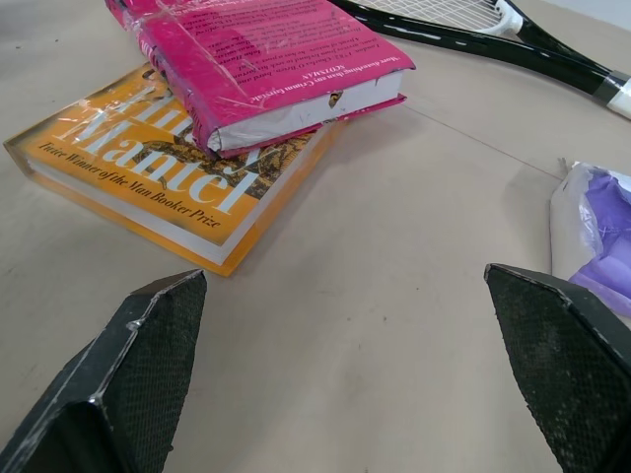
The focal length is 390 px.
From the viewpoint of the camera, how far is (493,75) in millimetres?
395

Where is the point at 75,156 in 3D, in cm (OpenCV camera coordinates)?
(-14.3, -5.0, 23.3)

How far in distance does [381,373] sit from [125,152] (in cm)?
19.8

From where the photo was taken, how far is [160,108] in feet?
0.883

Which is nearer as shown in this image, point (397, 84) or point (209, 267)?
point (209, 267)

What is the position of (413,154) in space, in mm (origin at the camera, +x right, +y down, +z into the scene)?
(81, -66, 308)

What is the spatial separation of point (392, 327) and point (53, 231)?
20.6 cm

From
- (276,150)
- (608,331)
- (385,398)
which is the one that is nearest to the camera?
(608,331)

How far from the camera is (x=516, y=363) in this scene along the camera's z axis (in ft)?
0.287

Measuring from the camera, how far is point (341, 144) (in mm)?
307

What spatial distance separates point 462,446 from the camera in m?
0.177

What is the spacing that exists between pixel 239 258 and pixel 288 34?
0.176m

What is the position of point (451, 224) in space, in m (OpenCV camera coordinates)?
(0.096, -0.009, 0.265)

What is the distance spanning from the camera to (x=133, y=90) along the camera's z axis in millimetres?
281

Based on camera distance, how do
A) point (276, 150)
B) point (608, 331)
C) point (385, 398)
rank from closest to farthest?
point (608, 331)
point (385, 398)
point (276, 150)

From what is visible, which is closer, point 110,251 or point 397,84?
point 110,251

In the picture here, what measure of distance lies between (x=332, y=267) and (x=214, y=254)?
0.230 ft

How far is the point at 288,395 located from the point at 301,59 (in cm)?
21.7

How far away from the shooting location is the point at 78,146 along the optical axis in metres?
0.239

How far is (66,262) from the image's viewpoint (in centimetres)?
21.8

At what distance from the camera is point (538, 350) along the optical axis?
0.257ft

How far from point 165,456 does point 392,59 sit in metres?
0.284

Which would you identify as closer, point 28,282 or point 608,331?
point 608,331
